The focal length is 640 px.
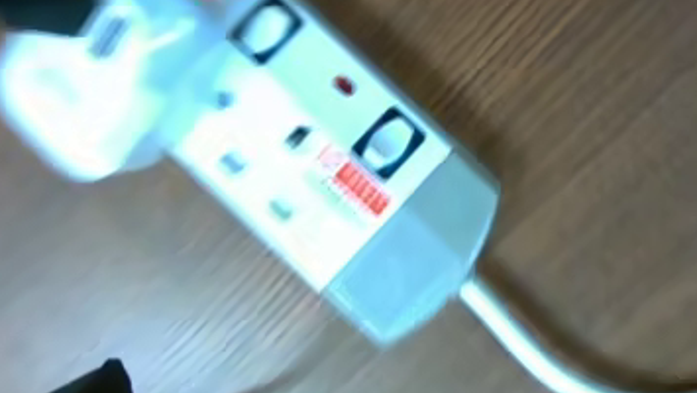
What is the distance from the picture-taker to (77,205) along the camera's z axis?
0.279 meters

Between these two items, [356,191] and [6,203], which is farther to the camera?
[6,203]

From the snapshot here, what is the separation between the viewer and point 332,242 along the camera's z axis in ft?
0.728

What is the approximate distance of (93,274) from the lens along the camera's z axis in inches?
11.13

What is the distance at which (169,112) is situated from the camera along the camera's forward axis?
208mm

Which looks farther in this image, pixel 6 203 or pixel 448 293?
pixel 6 203

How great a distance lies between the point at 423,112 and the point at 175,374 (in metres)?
0.152

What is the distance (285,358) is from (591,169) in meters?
0.141

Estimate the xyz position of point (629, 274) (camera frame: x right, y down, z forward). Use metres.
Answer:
(0.100, 0.028, 0.217)

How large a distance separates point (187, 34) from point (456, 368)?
0.499ft

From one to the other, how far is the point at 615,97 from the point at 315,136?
10.4 centimetres

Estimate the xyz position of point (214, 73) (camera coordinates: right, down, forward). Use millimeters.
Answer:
(-43, -41, 216)

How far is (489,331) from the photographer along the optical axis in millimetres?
236

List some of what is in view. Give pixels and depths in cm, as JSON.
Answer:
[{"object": "socket", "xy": [242, 93], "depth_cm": 22.0}]

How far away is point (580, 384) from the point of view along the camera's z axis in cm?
21.9

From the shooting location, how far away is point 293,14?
0.216 m

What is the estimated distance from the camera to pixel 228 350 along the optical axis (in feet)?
0.887

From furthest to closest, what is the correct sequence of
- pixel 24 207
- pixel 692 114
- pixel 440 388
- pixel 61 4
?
pixel 24 207
pixel 440 388
pixel 692 114
pixel 61 4
